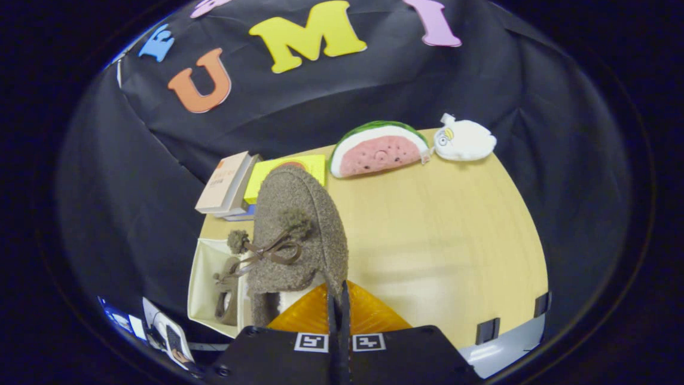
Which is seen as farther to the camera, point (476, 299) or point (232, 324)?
point (232, 324)

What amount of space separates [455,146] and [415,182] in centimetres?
17.8

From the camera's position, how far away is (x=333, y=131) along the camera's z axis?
79.5cm

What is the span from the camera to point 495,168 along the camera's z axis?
47.8 cm

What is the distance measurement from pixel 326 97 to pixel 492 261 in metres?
0.82

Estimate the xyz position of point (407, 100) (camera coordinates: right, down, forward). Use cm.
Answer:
(26.4, -43.3, 66.9)

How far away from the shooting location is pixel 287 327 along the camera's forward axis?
0.237 ft

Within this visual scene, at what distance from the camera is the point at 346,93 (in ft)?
2.15

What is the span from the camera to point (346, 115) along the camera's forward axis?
2.407 ft

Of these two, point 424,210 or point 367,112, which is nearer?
point 424,210

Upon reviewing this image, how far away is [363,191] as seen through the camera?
0.57 meters

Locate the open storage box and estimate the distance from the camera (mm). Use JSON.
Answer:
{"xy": [205, 285], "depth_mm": 359}

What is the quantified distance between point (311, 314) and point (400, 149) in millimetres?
515

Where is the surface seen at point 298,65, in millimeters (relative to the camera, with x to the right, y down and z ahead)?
(-165, -541, 548)

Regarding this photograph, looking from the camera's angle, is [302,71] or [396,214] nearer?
[396,214]

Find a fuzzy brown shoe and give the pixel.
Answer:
[299,230]

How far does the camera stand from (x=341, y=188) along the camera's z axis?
23.37 inches

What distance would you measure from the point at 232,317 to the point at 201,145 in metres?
0.92

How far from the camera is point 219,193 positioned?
22.20 inches
